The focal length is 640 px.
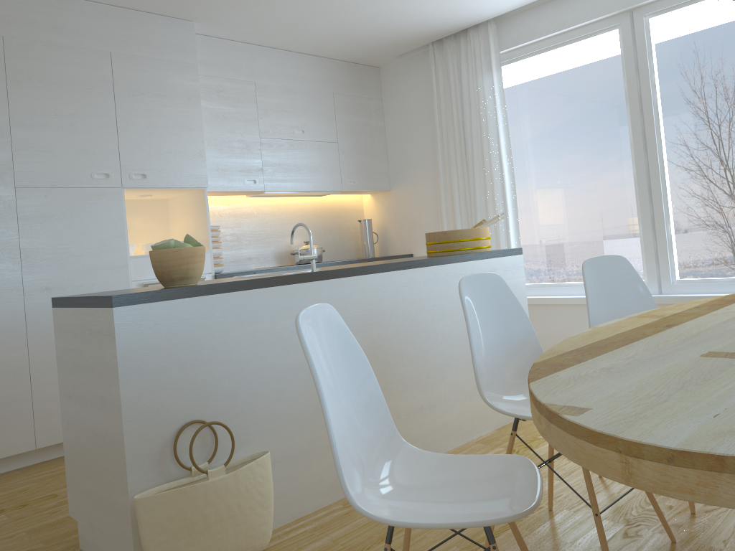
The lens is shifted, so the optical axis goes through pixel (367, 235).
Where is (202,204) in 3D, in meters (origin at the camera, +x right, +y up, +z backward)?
(-1.14, 0.21, -4.39)

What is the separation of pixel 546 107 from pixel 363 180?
5.57 feet

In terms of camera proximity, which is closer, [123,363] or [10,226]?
[123,363]

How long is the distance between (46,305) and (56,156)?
86 centimetres

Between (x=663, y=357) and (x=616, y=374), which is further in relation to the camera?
(x=663, y=357)

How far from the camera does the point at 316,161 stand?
17.4 feet

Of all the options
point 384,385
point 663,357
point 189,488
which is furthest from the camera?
point 384,385

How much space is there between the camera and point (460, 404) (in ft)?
10.5

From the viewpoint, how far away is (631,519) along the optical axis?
221 centimetres

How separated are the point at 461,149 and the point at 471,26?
966 millimetres

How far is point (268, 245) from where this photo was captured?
537 cm

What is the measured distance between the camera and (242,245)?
5.19 metres

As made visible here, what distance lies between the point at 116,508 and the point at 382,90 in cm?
451

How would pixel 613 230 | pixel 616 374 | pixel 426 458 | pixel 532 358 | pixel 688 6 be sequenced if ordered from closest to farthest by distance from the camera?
pixel 616 374 < pixel 426 458 < pixel 532 358 < pixel 688 6 < pixel 613 230

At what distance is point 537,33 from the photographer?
4.71 meters

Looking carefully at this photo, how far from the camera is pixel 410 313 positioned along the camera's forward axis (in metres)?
3.02

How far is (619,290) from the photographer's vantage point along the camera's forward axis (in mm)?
2762

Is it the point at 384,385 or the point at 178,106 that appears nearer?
the point at 384,385

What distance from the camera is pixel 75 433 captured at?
2.37 metres

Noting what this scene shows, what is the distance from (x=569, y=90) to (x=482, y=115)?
681 millimetres

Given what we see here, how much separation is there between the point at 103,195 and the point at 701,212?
373 cm

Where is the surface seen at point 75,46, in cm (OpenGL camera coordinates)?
(-176, 114, -381)

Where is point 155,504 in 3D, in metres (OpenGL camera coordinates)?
(-0.66, -0.84, -1.98)
